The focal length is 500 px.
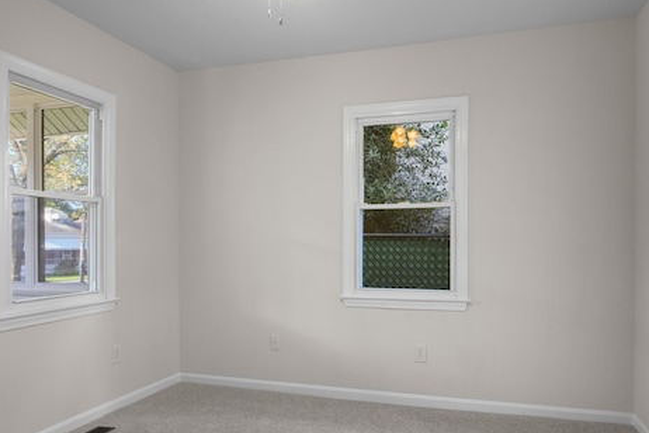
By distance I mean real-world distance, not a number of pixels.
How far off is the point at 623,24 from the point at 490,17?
0.87 m

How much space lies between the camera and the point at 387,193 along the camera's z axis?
12.7 ft

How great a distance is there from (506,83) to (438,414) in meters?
2.37

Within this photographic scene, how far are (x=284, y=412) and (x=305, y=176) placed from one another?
1.78m

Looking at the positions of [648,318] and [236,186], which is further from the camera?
[236,186]

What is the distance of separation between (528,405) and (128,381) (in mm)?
2906

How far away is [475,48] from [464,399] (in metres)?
2.53

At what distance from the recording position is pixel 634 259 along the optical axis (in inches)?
127

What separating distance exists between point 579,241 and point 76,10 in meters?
3.62

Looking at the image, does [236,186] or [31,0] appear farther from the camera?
[236,186]

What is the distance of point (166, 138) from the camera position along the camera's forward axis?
4.19 m

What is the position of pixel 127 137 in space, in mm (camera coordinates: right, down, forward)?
(-1482, -595, 3744)

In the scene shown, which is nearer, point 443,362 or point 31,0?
point 31,0

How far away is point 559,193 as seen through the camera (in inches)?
133

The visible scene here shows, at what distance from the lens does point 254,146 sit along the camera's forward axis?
4121 mm

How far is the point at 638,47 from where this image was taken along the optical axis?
10.6ft

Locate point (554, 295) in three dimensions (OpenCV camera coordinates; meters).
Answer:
(1.57, 0.54, 3.39)

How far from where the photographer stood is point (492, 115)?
3544 millimetres

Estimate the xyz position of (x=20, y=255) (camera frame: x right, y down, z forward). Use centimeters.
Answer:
(-179, 23, 291)

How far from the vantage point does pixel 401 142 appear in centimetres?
383

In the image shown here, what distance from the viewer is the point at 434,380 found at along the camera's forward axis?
3.61m
